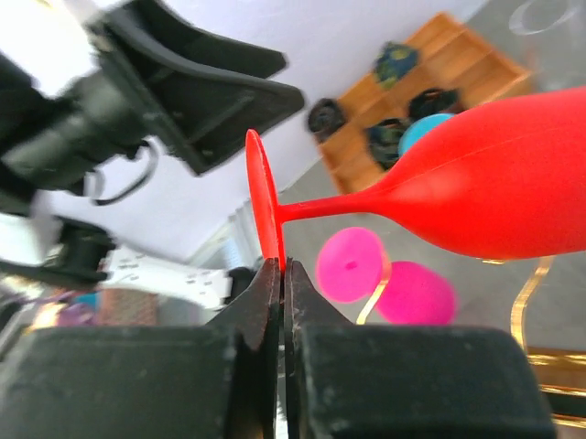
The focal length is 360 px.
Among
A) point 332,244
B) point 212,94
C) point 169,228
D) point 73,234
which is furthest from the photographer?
point 169,228

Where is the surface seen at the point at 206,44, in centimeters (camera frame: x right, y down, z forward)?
(-6.5, -14.3, 28.5)

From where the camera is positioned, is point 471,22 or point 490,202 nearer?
point 490,202

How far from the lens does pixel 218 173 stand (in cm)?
85.3

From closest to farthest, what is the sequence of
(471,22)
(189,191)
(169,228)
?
(471,22), (189,191), (169,228)

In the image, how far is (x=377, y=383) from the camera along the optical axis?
3.2cm

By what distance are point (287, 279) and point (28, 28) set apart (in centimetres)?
67.9

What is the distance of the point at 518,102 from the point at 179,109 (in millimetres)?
178

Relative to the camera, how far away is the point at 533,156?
142 mm

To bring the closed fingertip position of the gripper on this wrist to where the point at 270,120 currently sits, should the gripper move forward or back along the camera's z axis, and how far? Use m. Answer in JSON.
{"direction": "forward", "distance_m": 0.082}

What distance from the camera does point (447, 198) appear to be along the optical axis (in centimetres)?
15.2

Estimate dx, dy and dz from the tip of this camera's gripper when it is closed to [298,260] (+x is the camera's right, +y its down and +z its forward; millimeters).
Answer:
(23, 58, 597)

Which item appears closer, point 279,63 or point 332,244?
point 279,63

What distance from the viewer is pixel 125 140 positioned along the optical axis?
0.837 feet

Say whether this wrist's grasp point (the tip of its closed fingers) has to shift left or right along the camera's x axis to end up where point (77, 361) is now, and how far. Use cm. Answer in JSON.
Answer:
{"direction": "left", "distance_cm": 1.7}

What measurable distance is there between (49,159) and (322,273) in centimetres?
25.0

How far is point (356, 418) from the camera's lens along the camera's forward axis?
0.098 feet

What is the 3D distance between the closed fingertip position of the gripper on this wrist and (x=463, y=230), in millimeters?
79

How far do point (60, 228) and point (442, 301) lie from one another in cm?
50.1

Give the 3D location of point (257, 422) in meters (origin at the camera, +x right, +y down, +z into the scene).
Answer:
(-0.005, 0.034, 0.061)

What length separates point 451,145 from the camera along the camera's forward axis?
0.156 meters

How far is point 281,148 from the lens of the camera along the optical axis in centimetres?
85.1

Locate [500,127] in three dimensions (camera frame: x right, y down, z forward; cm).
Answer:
(9.0, -4.1, 15.1)

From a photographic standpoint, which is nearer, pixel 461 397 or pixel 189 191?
pixel 461 397

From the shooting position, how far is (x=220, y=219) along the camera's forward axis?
955 millimetres

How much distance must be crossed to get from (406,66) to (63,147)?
0.622 m

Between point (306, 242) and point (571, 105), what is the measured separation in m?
0.613
